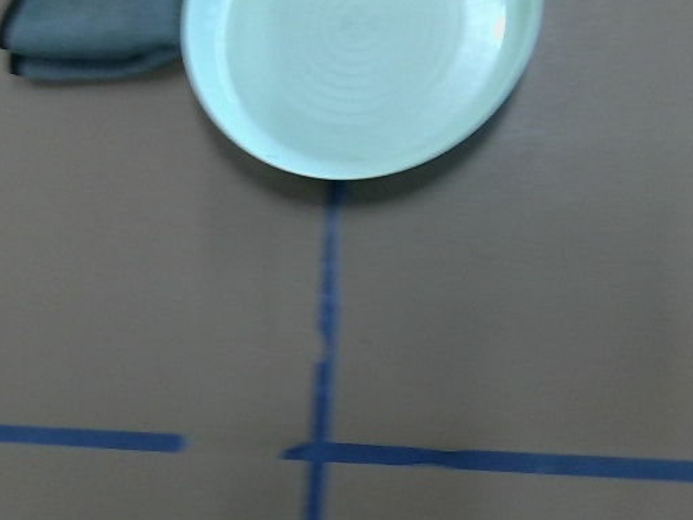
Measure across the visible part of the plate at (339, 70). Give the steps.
Real size ≈ 17.7 cm
Opposite edges: (187, 70), (522, 70)
Size in pixels = 522 - 187 = 335 px
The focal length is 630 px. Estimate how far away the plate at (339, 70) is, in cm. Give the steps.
Distance = focal length × real size / size in pixels = 630 × 17.7 / 335 = 33.3 cm
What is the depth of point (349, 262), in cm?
33.8
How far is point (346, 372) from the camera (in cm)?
33.1
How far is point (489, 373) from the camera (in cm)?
32.1
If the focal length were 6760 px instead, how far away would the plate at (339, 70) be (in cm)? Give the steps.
Distance = focal length × real size / size in pixels = 6760 × 17.7 / 335 = 357.2 cm
